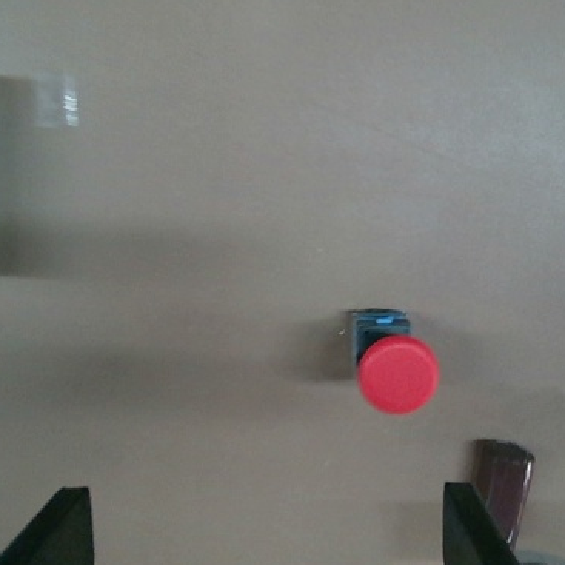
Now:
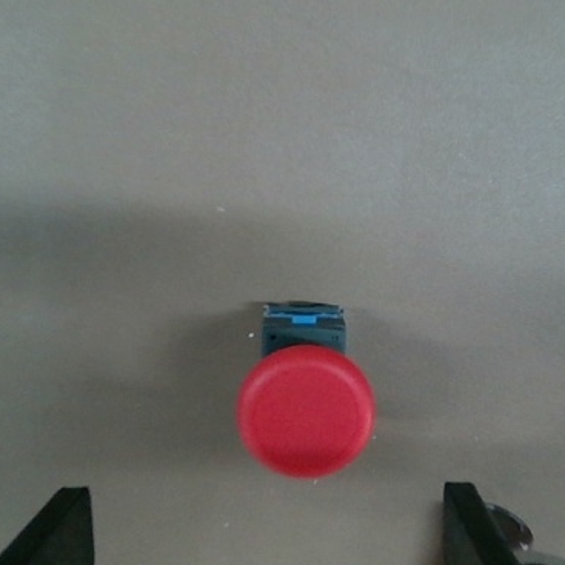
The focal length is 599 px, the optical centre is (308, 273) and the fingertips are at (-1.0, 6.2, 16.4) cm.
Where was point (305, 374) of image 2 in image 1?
[398, 354]
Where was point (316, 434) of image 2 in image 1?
[406, 391]
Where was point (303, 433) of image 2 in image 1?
[398, 389]
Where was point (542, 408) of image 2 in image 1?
[542, 372]
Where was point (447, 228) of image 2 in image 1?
[469, 256]
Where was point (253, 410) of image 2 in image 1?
[368, 378]
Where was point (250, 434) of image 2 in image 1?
[367, 390]
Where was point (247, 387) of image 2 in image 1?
[362, 364]
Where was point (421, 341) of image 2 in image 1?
[455, 331]
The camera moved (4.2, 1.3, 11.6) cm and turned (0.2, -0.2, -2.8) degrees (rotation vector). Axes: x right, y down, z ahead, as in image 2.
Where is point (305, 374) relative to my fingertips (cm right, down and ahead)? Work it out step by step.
In image 1: (398, 354)
Lens distortion: small
Without the rotation = (398, 354) rotated by (-0.2, 0.2, 2.8) degrees = (396, 361)
Disparity in x = 396 - 305 = 91 px
Pixels from centre = 396 - 308 = 88 px
Depth = (focal length · move right - pixels from centre · move ahead) / disparity = (599 · 4.2 - 88 · 11.6) / 91 = (2515.8 - 1020.8) / 91 = 1495 / 91 = 16.4 cm
Right of the camera = (x - centre x) · depth / focal length = (305 - 308) · 16.4 / 599 = -0.1 cm
Down from the camera = (y - centre y) · depth / focal length = (374 - 273) · 16.4 / 599 = 2.8 cm
Offset = (right, down, depth) - fingertips = (-0.1, 2.8, 16.4) - (-1.0, 6.2, 16.4) = (0.9, -3.4, 0.0) cm
Would the fingertips close on that exact spot? no
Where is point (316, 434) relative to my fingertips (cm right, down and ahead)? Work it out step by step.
In image 1: (406, 391)
Lens distortion: small
Without the rotation = (406, 391) rotated by (-0.2, 0.2, 2.8) degrees = (402, 398)
Disparity in x = 402 - 316 = 86 px
Pixels from centre = 402 - 308 = 94 px
Depth = (focal length · move right - pixels from centre · move ahead) / disparity = (599 · 4.2 - 94 · 11.6) / 86 = (2515.8 - 1090.4) / 86 = 1425.4 / 86 = 16.6 cm
Right of the camera = (x - centre x) · depth / focal length = (316 - 308) · 16.6 / 599 = 0.2 cm
Down from the camera = (y - centre y) · depth / focal length = (434 - 273) · 16.6 / 599 = 4.5 cm
Offset = (right, down, depth) - fingertips = (0.2, 4.5, 16.6) - (-1.0, 6.2, 16.4) = (1.2, -1.7, 0.2) cm
Would the fingertips close on that exact spot? maybe
